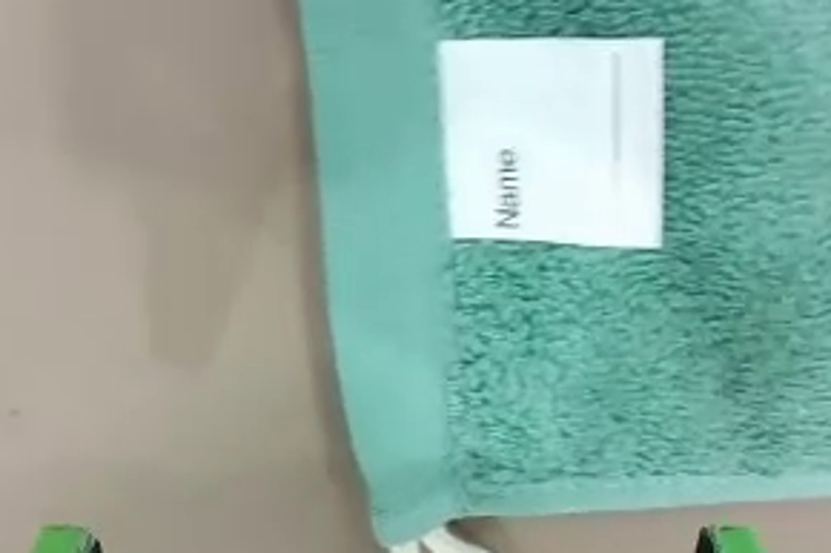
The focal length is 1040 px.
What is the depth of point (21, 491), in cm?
17.9
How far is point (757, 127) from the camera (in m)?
0.149
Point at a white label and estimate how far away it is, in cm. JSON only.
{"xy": [548, 144], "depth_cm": 15.0}
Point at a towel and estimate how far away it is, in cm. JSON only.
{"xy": [815, 18], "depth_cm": 14.2}
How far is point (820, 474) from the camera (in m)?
0.180
